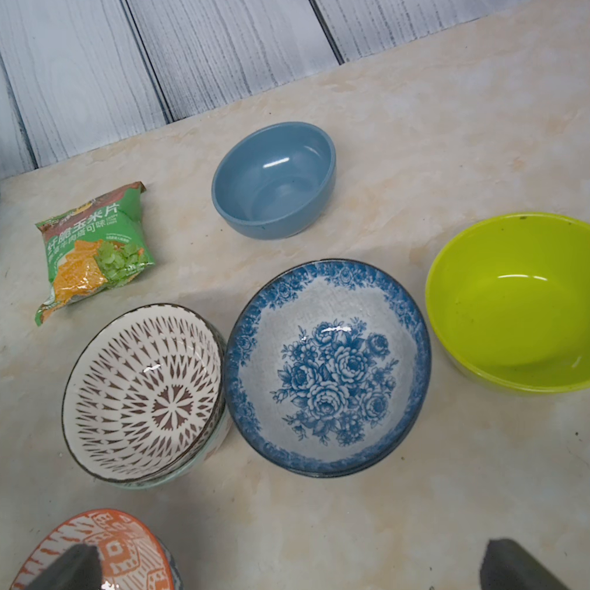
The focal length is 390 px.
Measured at the fingertips, my distance to the dark-lattice bowl at <148, 390> is 21.7 cm.
